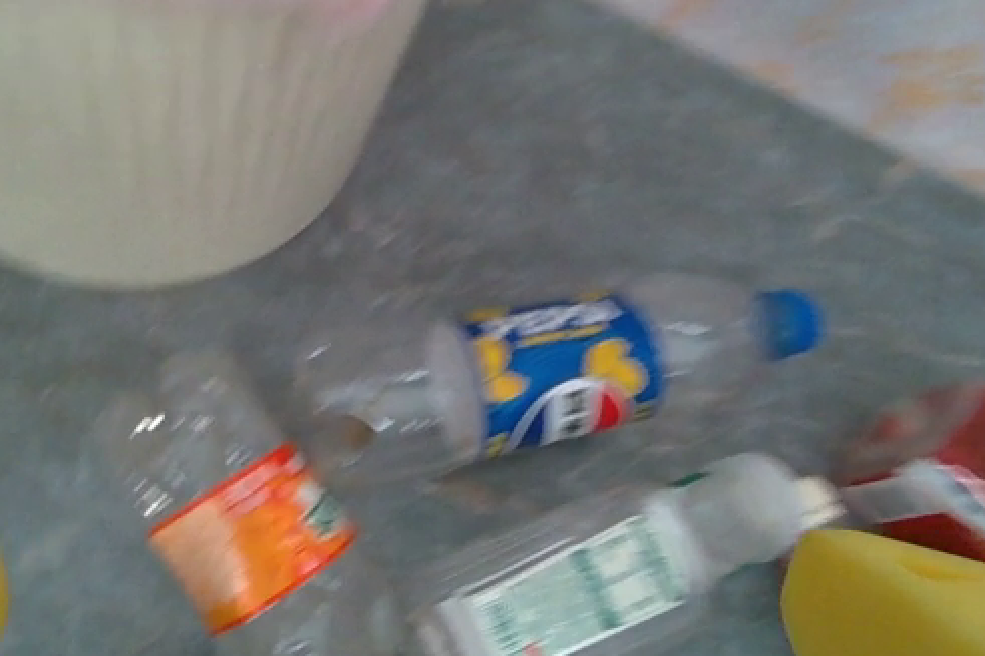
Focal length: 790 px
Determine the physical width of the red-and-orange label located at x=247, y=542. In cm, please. around 5.4 cm
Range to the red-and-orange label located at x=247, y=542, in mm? around 253 mm
